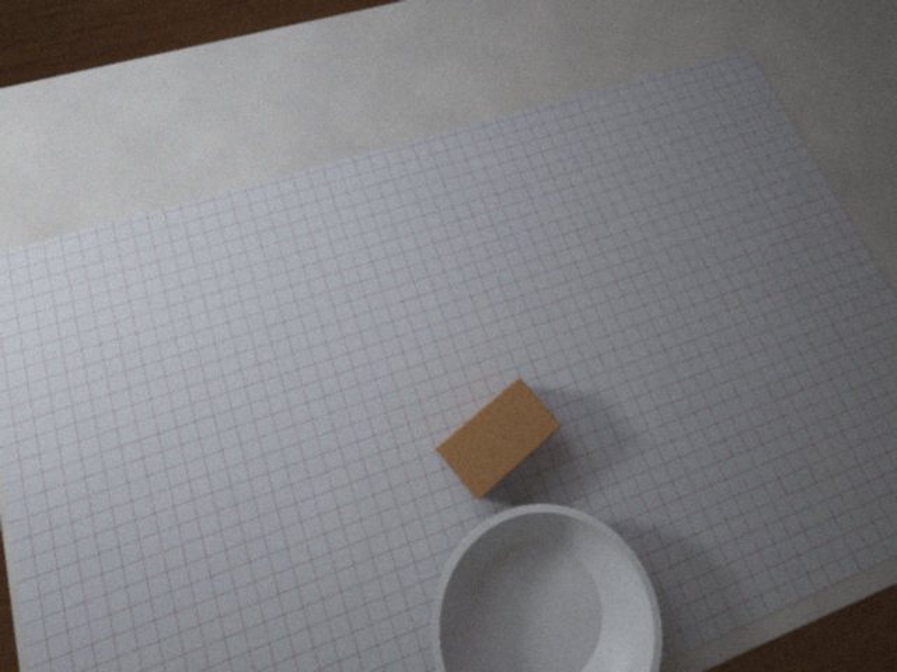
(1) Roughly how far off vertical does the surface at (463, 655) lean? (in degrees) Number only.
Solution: 46
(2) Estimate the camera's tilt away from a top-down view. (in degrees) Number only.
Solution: 15
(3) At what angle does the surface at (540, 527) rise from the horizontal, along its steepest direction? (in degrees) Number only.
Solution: 44
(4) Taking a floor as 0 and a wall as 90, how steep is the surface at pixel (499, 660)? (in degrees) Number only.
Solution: 0
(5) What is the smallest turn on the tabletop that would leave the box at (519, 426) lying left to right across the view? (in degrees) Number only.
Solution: 40
